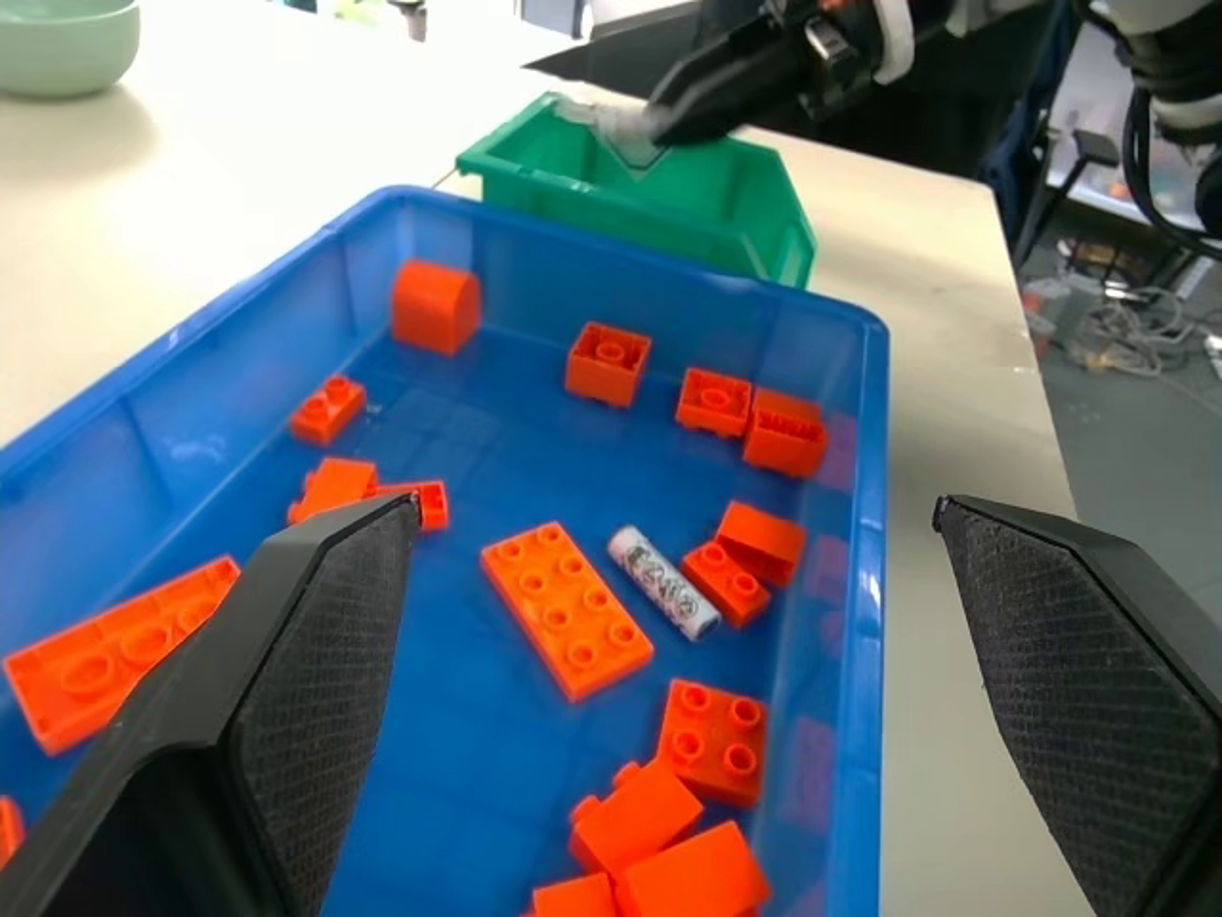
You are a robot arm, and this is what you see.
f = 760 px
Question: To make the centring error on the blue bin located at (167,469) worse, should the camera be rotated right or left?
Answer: right

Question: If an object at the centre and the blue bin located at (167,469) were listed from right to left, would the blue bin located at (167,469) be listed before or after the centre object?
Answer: after

